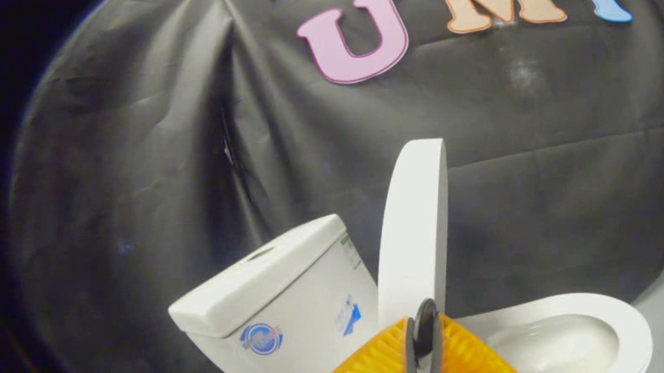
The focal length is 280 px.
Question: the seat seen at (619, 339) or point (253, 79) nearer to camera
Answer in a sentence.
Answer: The seat seen at (619, 339) is the nearer one.

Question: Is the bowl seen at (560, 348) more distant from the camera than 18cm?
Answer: Yes

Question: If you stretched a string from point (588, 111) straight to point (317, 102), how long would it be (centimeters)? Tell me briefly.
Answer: approx 69.8cm

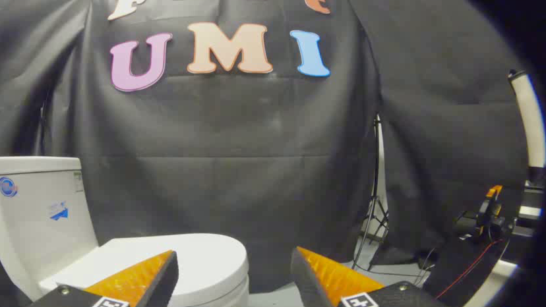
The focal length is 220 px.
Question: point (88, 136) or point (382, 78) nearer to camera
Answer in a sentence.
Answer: Point (88, 136) is the nearer one.

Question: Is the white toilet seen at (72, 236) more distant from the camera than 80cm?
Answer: No

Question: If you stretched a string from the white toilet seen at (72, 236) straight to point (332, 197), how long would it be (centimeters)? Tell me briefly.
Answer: approx 97.7cm

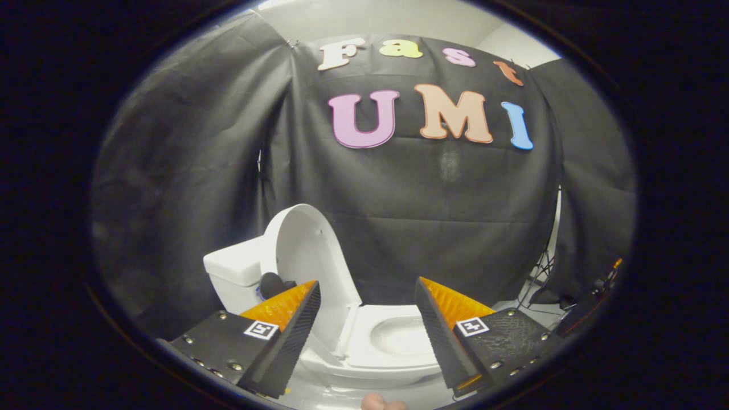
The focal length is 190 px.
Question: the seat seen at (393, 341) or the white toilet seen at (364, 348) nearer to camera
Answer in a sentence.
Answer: The white toilet is the nearer one.

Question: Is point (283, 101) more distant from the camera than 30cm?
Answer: Yes

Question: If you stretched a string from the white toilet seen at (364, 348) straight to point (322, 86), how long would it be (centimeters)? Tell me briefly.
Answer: approx 115.0cm

